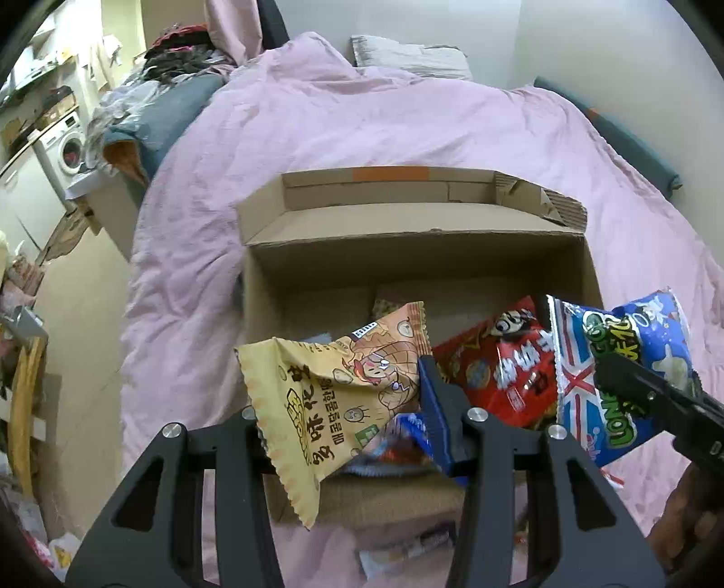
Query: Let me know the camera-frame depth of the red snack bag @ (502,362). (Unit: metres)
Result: 0.183m
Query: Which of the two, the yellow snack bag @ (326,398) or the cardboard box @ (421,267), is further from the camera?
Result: the cardboard box
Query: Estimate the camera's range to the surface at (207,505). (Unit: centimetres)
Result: 16.8cm
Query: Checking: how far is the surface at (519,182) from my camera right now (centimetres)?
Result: 28.5cm
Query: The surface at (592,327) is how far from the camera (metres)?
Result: 0.113m
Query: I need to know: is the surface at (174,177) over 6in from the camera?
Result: yes
